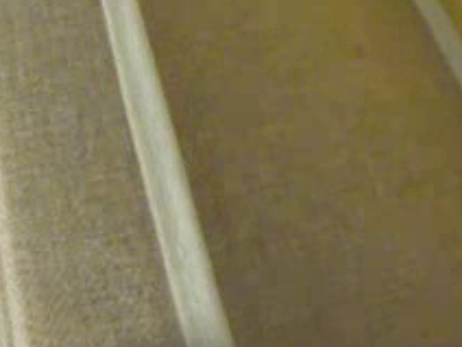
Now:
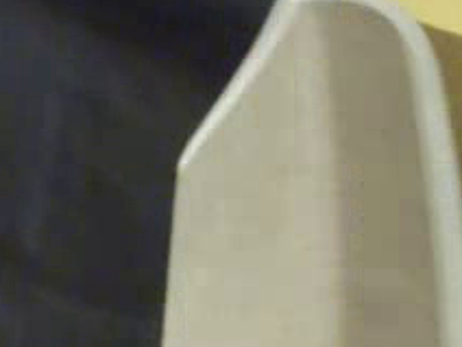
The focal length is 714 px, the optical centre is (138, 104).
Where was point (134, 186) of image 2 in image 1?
hidden
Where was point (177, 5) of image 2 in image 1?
out of view
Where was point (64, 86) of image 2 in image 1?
out of view
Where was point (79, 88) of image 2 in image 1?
out of view
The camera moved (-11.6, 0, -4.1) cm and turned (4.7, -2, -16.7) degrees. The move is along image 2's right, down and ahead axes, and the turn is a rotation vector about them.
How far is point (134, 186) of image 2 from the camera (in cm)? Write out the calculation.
Match in image 1: hidden, so can't triangulate
Depth ≈ 66.5 cm
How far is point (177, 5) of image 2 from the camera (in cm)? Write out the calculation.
Match in image 1: out of view, so can't triangulate
Depth ≈ 78.3 cm
